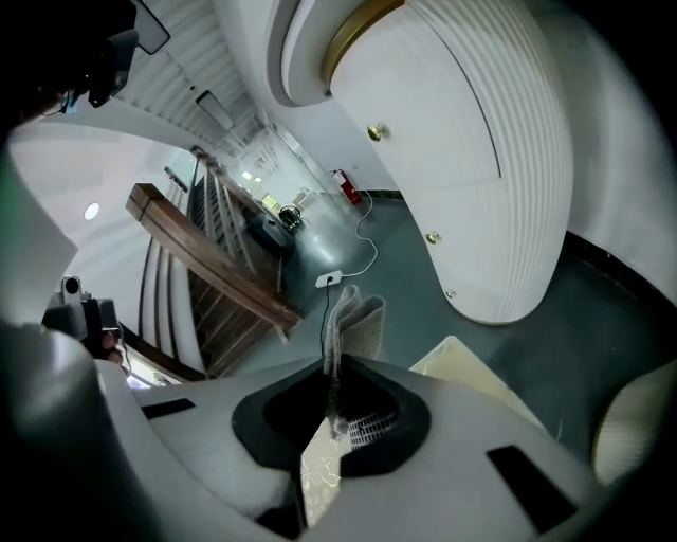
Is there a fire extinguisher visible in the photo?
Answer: Yes, a red fire extinguisher is visible near the wall.
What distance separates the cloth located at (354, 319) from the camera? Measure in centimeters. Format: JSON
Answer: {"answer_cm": 12}
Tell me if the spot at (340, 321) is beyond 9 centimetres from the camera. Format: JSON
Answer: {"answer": true}
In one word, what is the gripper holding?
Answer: Cloth
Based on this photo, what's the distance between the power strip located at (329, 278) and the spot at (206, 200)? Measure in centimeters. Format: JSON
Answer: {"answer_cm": 132}
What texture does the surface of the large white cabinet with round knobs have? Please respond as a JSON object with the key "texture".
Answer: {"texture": "ridged"}
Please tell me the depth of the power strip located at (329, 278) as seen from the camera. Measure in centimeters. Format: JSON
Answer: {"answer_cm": 112}
